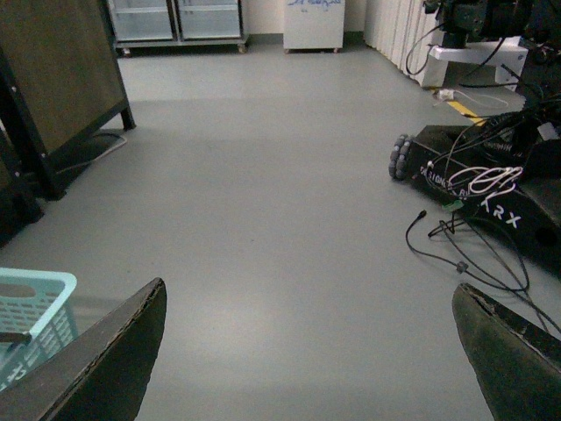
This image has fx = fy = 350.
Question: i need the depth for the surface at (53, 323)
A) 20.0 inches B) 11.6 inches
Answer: A

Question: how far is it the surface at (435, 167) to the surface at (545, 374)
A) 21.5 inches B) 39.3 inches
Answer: B

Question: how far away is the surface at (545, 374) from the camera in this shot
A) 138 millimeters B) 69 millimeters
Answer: B

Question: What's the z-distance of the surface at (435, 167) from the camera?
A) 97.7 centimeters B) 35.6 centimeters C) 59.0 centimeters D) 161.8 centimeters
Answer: A

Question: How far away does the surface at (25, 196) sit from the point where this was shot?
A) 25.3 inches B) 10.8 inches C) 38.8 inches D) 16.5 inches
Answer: C

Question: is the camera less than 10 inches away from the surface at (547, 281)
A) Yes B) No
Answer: B

